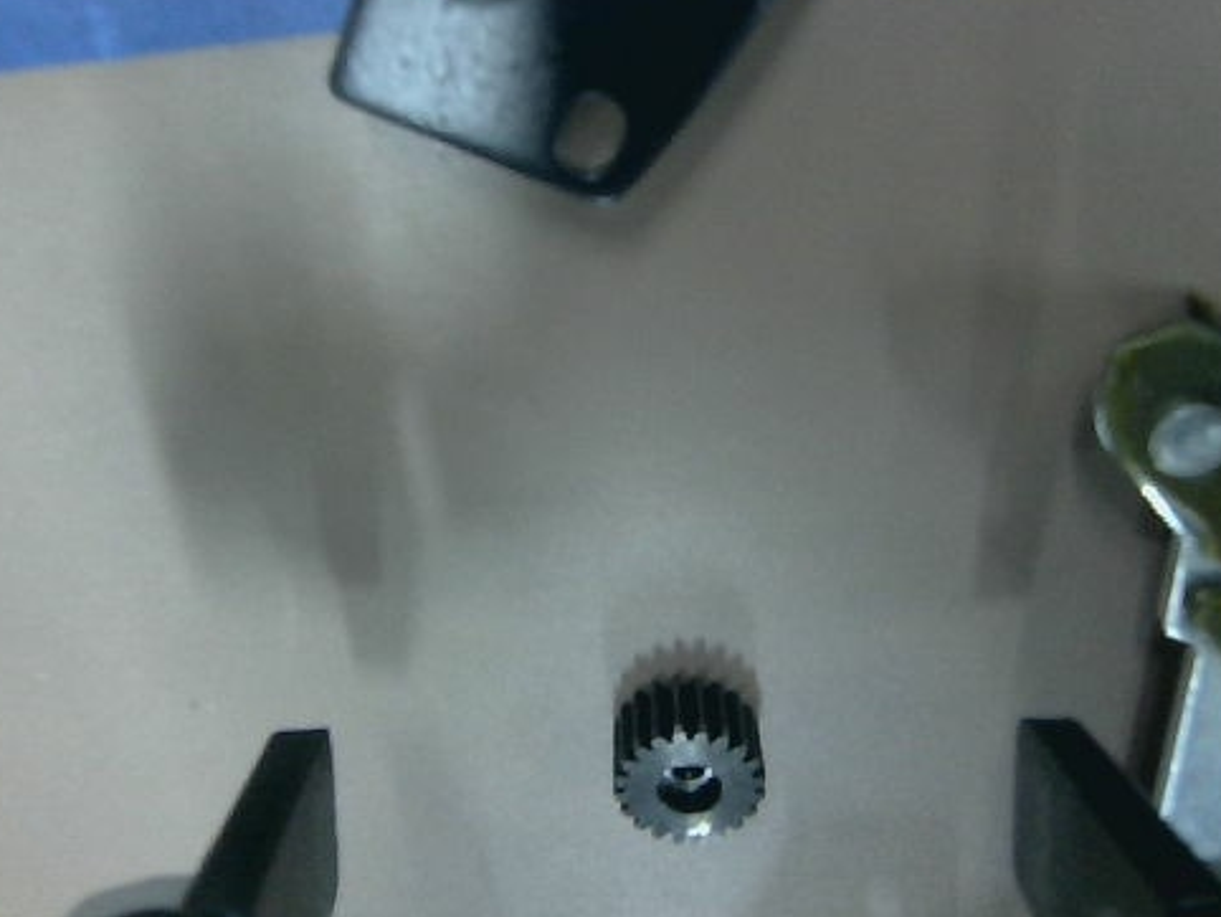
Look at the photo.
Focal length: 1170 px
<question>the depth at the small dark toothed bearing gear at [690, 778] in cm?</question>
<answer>16.9 cm</answer>
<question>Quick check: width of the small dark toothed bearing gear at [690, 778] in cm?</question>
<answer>2.0 cm</answer>
